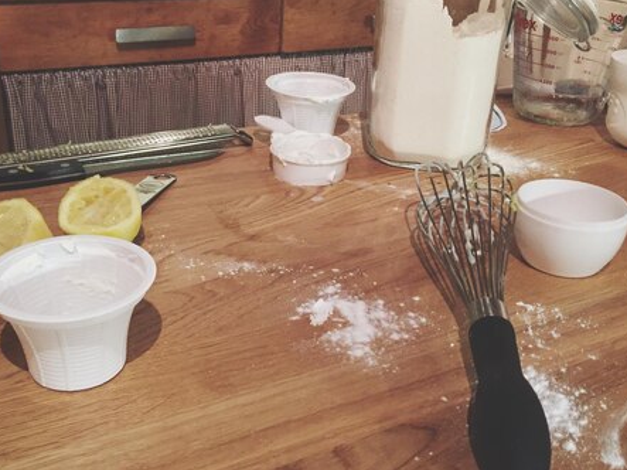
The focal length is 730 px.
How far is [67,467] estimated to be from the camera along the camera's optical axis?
46 cm

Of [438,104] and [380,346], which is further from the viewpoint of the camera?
[438,104]

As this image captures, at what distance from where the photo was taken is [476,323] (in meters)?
0.57

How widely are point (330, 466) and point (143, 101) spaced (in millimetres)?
1313

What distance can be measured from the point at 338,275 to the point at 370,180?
0.23 meters

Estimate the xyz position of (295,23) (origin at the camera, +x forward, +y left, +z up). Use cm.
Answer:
(172, 4, 50)

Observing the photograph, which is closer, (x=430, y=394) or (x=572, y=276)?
(x=430, y=394)

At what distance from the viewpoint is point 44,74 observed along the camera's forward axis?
59.7 inches

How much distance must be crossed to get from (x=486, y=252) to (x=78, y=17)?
1112mm

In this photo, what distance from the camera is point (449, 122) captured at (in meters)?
0.87

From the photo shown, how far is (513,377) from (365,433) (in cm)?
11

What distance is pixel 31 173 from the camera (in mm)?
800

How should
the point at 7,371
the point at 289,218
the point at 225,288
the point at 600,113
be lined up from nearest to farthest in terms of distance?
the point at 7,371, the point at 225,288, the point at 289,218, the point at 600,113

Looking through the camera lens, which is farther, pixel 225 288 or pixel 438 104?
pixel 438 104

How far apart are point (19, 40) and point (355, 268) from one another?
1078mm

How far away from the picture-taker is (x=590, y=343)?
620mm

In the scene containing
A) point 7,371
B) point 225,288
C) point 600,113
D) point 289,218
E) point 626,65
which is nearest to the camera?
point 7,371

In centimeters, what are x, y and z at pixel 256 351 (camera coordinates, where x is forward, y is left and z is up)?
(58, 4, -9)

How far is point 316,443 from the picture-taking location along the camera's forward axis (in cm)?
49

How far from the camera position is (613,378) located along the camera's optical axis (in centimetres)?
58

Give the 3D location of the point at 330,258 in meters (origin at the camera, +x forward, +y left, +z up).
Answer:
(0.72, -0.02, -0.02)

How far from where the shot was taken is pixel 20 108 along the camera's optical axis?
151cm

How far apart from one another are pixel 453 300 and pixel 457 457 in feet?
0.64
